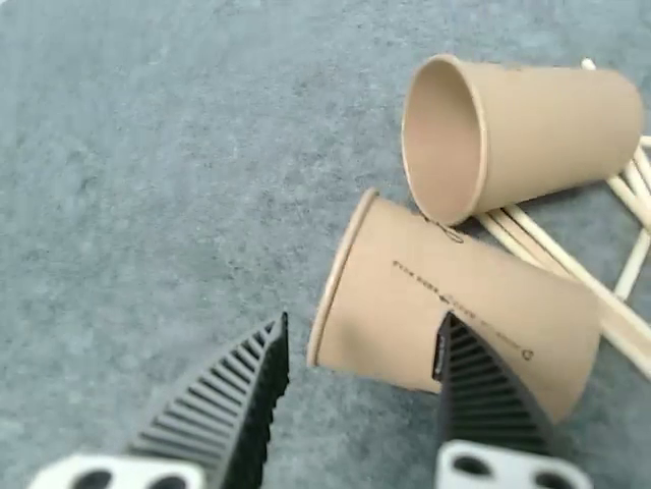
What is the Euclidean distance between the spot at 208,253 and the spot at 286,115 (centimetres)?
9.9

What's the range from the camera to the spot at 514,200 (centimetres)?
19.7

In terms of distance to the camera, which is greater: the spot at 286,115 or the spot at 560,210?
spot at 286,115

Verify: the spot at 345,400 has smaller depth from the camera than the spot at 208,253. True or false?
True.

